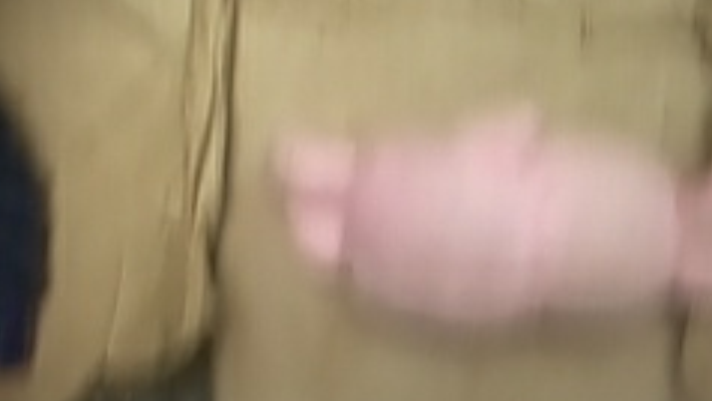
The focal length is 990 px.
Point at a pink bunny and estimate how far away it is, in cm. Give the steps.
Location: (492, 222)
Edges: (562, 136), (574, 312)
Size in the image = sqrt((574 - 562)^2 + (312 - 136)^2) = 176 px
Real size: about 3.3 cm
Distance = focal length * real size / size in the image = 990 * 3.3 / 176 = 18.6 cm
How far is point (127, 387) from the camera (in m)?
0.21
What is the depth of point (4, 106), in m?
0.22
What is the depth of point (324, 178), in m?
0.20
